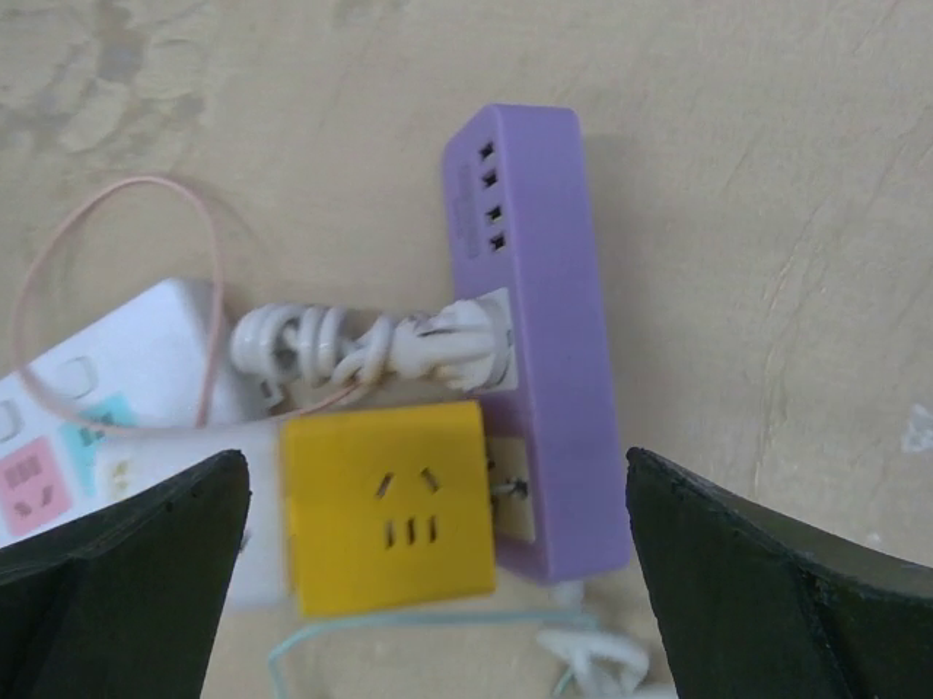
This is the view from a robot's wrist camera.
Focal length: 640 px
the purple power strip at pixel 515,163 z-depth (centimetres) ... 19.9
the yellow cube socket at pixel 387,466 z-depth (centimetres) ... 18.7
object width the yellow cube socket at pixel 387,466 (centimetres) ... 5.9
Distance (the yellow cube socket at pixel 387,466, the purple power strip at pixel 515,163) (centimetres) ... 10.2
